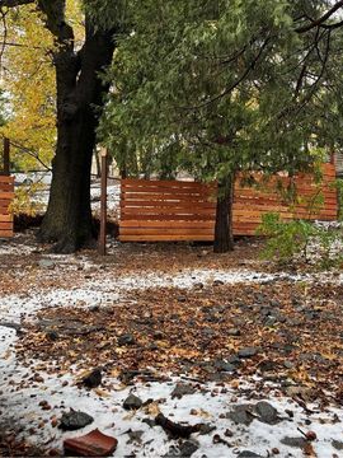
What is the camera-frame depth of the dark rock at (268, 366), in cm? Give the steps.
Edge pixels: (258, 366), (277, 365)
Physical size across the view ≈ 13.3 cm
Size in the image = √((277 - 258)² + (366 - 365)²) = 19 px
Focal length ≈ 480 px
Distance from the camera = focal length · physical size / size in the image = 480 · 13.3 / 19 = 336.0 cm
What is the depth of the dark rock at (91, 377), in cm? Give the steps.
Edge pixels: (81, 379), (102, 379)
Physical size across the view ≈ 12.4 cm
Size in the image = 102 - 81 = 21 px
Distance from the camera = focal length · physical size / size in the image = 480 · 12.4 / 21 = 283.4 cm
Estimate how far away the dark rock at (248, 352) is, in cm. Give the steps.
Edge pixels: (237, 354), (257, 351)
Physical size across the view ≈ 15.4 cm
Size in the image = √((257 - 237)² + (354 - 351)²) = 20 px
Distance from the camera = focal length · physical size / size in the image = 480 · 15.4 / 20 = 369.6 cm
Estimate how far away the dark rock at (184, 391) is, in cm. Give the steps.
Edge pixels: (171, 396), (195, 387)
Physical size across the view ≈ 15.2 cm
Size in the image = √((195 - 171)² + (396 - 387)²) = 26 px
Distance from the camera = focal length · physical size / size in the image = 480 · 15.2 / 26 = 280.6 cm
